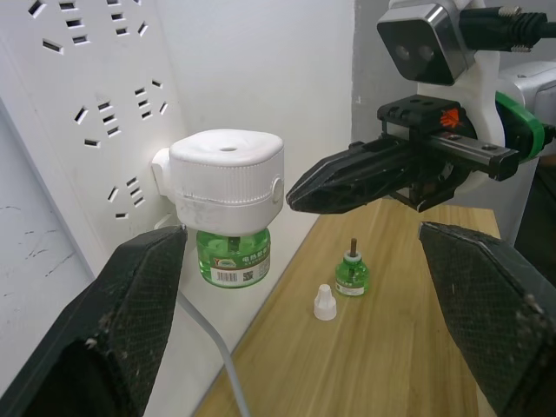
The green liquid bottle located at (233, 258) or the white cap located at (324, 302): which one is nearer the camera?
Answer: The green liquid bottle.
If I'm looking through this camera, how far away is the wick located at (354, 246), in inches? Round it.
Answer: 16 inches.
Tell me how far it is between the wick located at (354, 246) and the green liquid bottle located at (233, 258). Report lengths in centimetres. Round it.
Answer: 26 centimetres.
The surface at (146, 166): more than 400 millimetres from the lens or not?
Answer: No.
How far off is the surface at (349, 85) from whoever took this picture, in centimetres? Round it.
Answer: 68 centimetres.
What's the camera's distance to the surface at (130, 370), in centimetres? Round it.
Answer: 7 centimetres.
